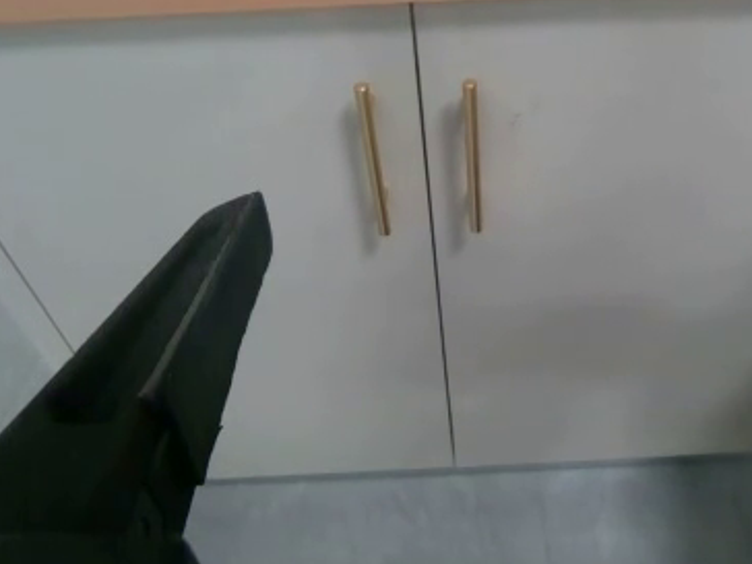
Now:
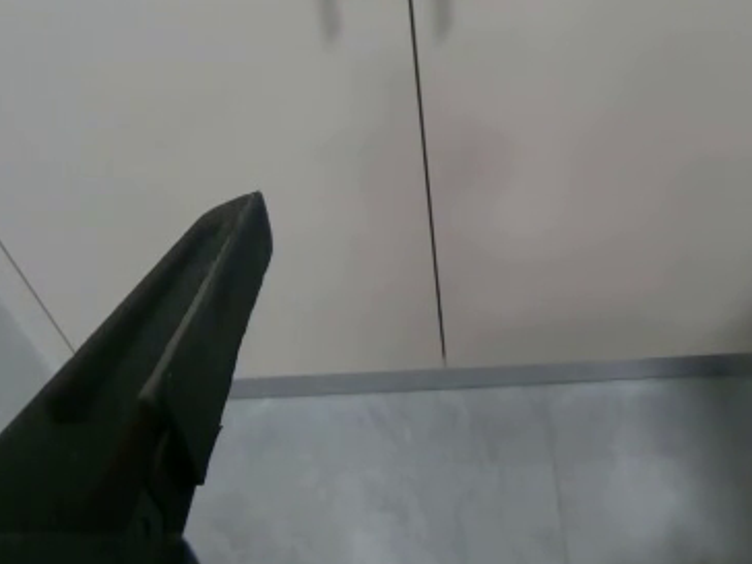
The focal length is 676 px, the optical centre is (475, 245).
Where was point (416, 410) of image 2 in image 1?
[429, 492]
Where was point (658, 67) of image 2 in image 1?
[627, 267]
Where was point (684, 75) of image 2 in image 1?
[648, 271]
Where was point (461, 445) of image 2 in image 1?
[468, 525]
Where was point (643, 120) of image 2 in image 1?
[616, 300]
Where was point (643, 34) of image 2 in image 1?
[614, 247]
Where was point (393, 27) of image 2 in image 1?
[418, 246]
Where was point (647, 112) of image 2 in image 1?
[619, 295]
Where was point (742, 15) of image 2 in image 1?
[692, 234]
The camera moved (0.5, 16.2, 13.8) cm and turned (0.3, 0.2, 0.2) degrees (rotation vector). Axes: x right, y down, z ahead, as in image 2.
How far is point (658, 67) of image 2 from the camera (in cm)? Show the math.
Same point in image 1: (627, 267)
Lens distortion: small
Corrected for the turn = (627, 267) rotated by (-0.3, -0.2, -0.2) degrees = (625, 270)
Disparity in y = 270 - 67 = 203 px
Pixels from centre = 270 - 245 = 25 px
Depth = (focal length * move down - pixels from centre * move ahead) / disparity = (676 * 16.2 - 25 * 13.8) / 203 = (10951.2 - 345) / 203 = 10606.2 / 203 = 52.2 cm
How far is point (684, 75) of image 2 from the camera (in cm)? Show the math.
Same point in image 1: (648, 271)
Lens distortion: small
Corrected for the turn = (648, 271) rotated by (-0.3, -0.2, -0.2) degrees = (646, 274)
Disparity in y = 274 - 75 = 199 px
Pixels from centre = 274 - 245 = 29 px
Depth = (focal length * move down - pixels from centre * move ahead) / disparity = (676 * 16.2 - 29 * 13.8) / 199 = (10951.2 - 400.2) / 199 = 10551 / 199 = 53.0 cm
